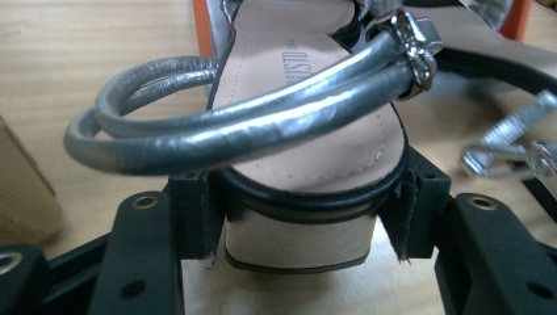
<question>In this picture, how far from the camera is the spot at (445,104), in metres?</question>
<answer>Around 0.190 metres</answer>
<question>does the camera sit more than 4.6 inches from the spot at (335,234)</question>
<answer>Nope</answer>
